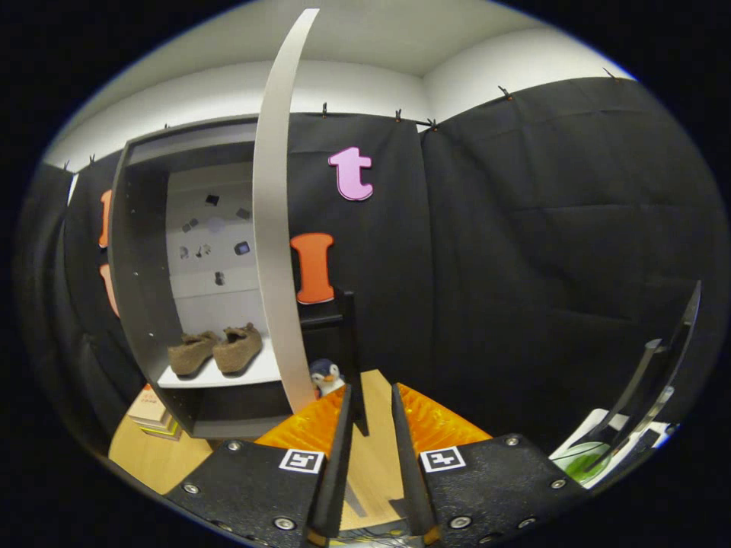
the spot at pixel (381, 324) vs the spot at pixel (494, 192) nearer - The spot at pixel (494, 192)
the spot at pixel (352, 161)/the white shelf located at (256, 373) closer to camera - The white shelf located at (256, 373)
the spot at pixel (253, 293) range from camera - 68.2 centimeters
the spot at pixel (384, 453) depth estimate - 49.1 centimeters
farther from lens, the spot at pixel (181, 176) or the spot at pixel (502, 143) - The spot at pixel (502, 143)
